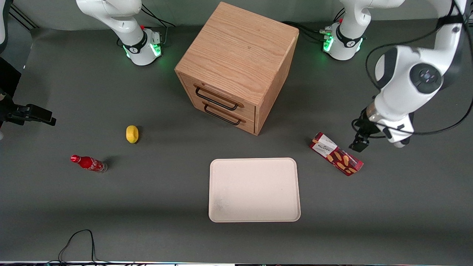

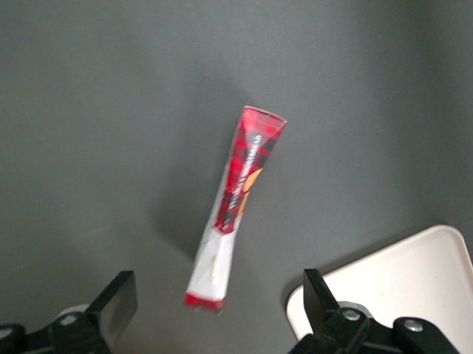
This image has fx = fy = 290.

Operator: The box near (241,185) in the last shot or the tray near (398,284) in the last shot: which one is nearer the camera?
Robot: The box.
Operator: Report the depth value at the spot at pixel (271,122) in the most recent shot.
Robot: 261 mm.
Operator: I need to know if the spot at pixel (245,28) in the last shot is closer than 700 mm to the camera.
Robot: Yes.
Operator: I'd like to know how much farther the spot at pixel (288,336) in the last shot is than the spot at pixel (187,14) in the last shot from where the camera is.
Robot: 75 mm.
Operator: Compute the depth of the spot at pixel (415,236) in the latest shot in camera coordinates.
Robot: 396 mm.
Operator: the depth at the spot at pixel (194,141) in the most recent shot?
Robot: 365 mm.
